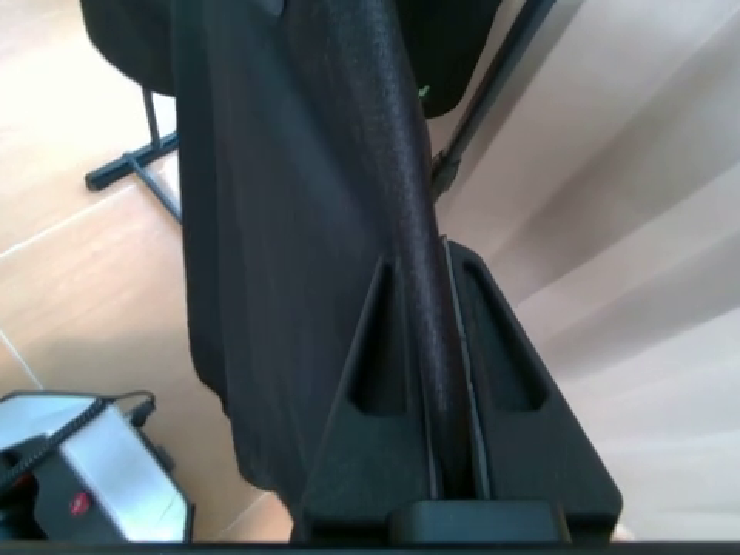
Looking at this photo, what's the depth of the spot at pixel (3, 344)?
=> 108 centimetres.
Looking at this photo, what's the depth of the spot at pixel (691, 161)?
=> 60 centimetres.
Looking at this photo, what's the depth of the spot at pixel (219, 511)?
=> 106 centimetres.
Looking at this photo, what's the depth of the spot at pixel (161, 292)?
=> 120 centimetres.
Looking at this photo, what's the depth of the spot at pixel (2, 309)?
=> 111 centimetres.
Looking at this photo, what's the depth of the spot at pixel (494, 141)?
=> 81 centimetres.
